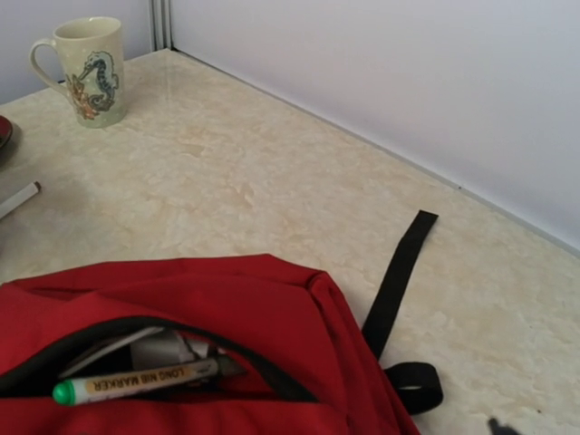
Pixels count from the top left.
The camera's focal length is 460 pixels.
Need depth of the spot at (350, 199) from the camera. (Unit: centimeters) 54.6 cm
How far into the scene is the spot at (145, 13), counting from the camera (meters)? 0.863 m
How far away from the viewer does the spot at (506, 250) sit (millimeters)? 497 mm
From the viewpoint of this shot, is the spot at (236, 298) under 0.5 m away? yes
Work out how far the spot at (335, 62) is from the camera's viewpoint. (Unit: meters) 0.659 m
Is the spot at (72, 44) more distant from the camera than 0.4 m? yes
